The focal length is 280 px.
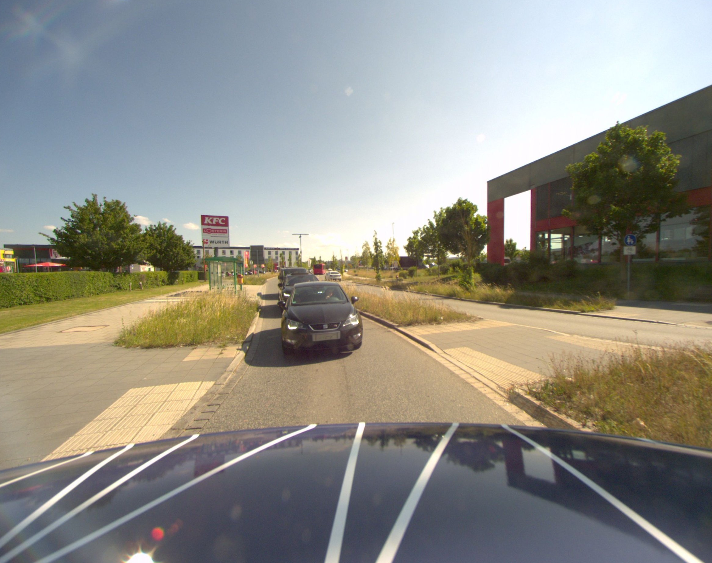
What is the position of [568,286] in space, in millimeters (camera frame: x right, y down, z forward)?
(13659, 368, 17415)

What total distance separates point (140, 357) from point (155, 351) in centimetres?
28

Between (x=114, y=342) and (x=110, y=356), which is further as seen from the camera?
(x=114, y=342)

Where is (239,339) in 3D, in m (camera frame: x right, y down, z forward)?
(-3.01, 1.51, 7.25)

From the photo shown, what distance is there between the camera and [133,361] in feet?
18.6

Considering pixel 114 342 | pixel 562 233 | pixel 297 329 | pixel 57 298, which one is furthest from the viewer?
pixel 562 233

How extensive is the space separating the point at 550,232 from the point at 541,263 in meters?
9.05

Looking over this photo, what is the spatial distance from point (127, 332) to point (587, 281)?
23510mm

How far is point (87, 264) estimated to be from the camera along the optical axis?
18.2 metres

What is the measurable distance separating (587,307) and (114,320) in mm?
18148

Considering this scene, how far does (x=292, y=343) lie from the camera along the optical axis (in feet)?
16.5

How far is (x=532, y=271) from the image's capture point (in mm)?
19945

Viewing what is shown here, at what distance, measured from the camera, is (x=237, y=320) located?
8.71 metres

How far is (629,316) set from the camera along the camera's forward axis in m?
9.57

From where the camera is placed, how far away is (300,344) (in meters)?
4.94

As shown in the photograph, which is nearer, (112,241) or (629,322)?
(629,322)

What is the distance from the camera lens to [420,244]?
106 ft

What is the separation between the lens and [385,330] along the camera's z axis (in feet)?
27.0

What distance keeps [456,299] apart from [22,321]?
1853 cm

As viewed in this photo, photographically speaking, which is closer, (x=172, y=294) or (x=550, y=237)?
(x=172, y=294)

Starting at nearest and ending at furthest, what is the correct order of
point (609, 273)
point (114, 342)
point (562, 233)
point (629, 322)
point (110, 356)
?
point (110, 356) < point (114, 342) < point (629, 322) < point (609, 273) < point (562, 233)

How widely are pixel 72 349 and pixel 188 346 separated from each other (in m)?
2.59

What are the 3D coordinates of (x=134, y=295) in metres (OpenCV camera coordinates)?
(-14.25, 0.89, 18.18)
